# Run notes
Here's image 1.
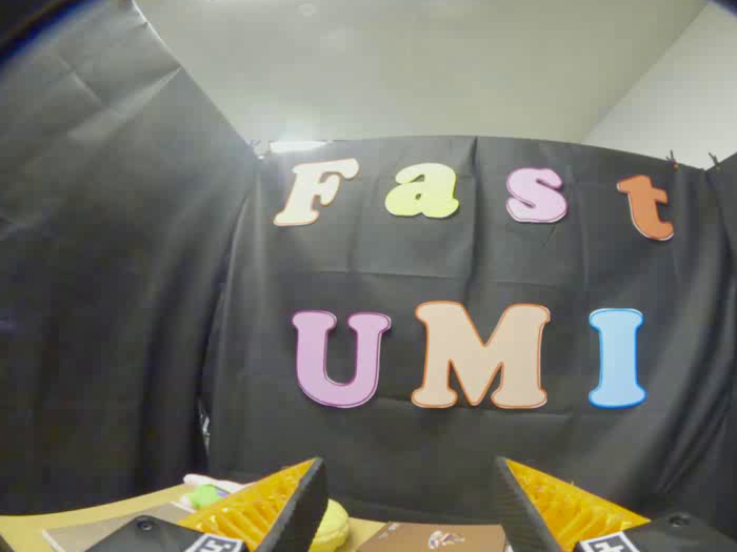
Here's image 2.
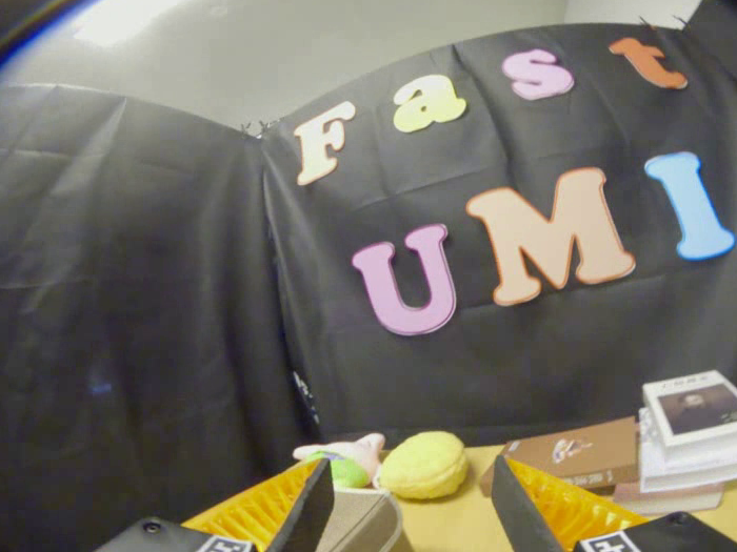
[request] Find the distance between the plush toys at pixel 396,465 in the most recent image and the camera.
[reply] About 0.514 metres.
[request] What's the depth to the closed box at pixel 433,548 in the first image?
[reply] About 0.403 metres.
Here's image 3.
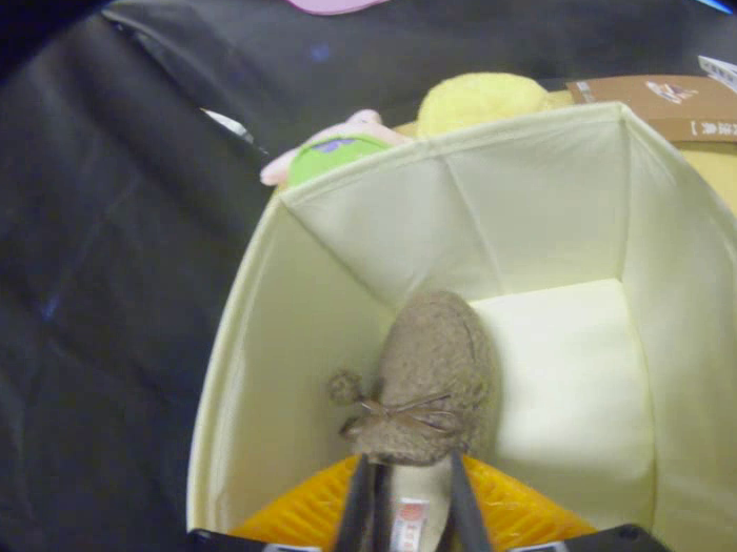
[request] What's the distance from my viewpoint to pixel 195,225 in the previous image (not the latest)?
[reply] About 0.995 metres.
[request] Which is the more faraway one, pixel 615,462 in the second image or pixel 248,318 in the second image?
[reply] Pixel 248,318 in the second image.
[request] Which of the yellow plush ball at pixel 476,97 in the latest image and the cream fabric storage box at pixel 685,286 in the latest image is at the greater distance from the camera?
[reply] The yellow plush ball.
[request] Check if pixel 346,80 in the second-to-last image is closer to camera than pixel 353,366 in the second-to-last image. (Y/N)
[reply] N.
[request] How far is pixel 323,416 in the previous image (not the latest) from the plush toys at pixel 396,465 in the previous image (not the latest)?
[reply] About 0.620 metres.
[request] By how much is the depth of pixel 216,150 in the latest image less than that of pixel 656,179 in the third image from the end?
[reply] 0.215 metres.
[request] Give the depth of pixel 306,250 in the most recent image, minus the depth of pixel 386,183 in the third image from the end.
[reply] -1.033 metres.
